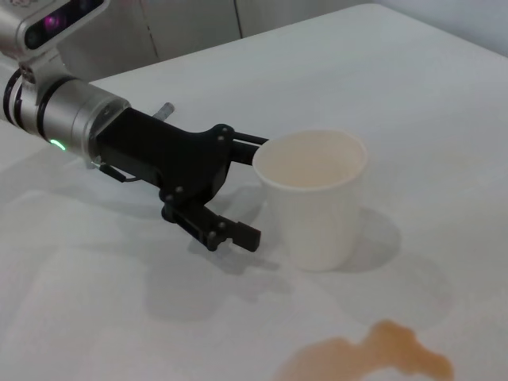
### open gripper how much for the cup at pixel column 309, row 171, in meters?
0.061

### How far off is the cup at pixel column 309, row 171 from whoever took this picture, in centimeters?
35.1

